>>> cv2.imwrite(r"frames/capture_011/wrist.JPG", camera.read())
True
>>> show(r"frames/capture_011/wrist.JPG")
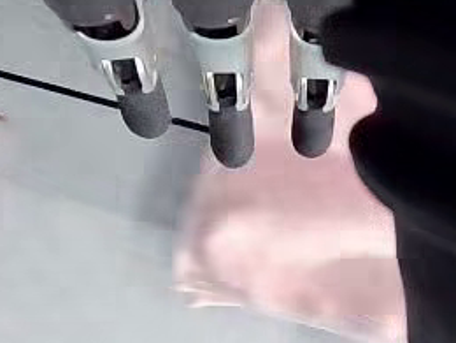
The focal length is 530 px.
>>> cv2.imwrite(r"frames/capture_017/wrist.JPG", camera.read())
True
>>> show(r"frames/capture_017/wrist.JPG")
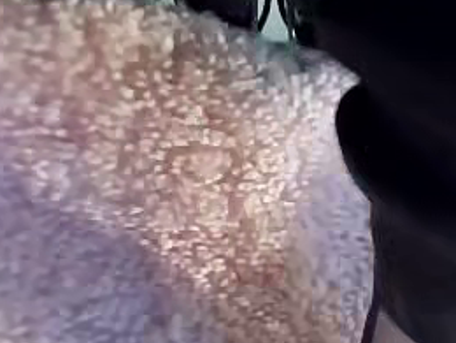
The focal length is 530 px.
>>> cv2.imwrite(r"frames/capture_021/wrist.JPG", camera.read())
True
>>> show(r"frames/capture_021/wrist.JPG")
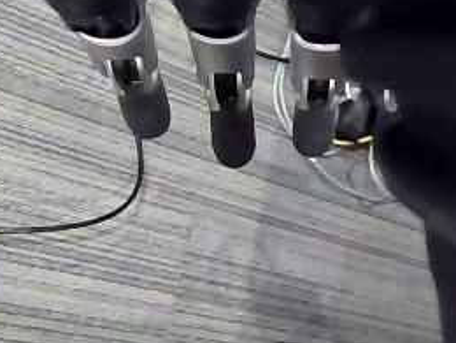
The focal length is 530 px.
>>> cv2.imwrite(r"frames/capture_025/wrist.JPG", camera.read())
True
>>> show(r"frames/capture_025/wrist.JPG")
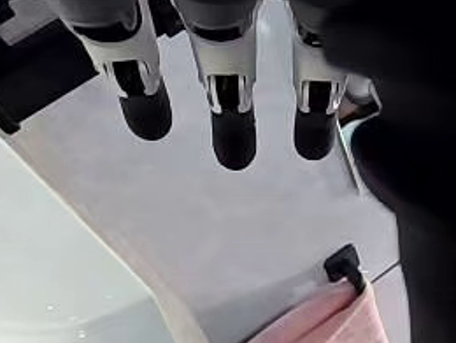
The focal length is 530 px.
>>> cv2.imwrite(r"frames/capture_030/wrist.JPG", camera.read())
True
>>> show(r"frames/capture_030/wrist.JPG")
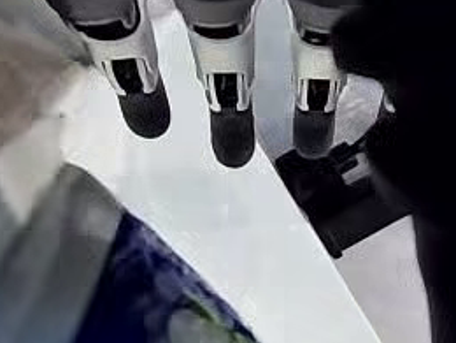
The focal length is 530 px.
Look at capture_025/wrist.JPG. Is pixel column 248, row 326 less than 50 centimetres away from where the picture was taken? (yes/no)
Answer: no
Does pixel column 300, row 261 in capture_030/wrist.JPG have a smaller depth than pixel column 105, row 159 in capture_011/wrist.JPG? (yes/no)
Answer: yes
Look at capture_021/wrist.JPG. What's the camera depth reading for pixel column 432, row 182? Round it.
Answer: approx. 6 centimetres
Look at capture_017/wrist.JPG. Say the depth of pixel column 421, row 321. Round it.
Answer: approx. 7 centimetres
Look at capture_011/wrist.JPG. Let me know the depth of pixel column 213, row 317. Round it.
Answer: approx. 53 centimetres
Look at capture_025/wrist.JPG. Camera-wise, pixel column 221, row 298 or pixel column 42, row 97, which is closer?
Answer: pixel column 42, row 97
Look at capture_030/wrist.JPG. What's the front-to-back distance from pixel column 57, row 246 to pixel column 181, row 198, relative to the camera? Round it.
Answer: approx. 32 centimetres
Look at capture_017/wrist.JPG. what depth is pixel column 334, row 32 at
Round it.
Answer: approx. 7 centimetres
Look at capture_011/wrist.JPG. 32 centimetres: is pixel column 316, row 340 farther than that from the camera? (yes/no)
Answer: yes
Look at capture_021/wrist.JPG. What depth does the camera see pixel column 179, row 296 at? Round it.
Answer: approx. 64 centimetres
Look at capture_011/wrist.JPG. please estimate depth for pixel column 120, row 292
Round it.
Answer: approx. 55 centimetres
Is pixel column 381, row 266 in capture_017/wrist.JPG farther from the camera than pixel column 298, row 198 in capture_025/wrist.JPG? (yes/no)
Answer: no
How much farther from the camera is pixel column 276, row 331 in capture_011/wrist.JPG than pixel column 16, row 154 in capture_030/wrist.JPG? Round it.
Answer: 43 centimetres
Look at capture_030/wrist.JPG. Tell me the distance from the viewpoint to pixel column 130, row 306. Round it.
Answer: approx. 6 centimetres
